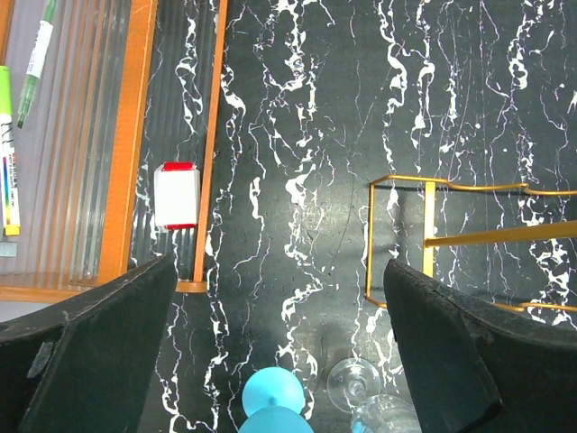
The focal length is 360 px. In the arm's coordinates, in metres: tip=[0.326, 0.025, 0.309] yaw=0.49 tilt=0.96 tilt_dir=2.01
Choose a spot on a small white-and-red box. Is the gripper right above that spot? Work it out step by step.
Small white-and-red box: at (177, 179)
Where the gripper would land: (262, 255)
Gap right in the picture: about -0.103 m
Gap up in the picture: about 0.089 m
Picture right, in the arm's axes = (cos(yaw), sin(yaw)) = (cos(0.49), sin(0.49)) = (0.882, 0.471)
Picture up, in the arm's axes = (-sin(yaw), cos(yaw)) = (-0.471, 0.882)
Move = gap right * picture right + gap up * picture up = -0.103 * (0.882, 0.471) + 0.089 * (-0.471, 0.882) = (-0.133, 0.030) m
Goal = tip + move = (0.326, 0.025) + (-0.133, 0.030) = (0.193, 0.055) m
Distance to move = sqrt((-0.133)^2 + 0.030^2) = 0.136 m
Lined up (within 0.02 m)? 0.136 >= 0.02, so no
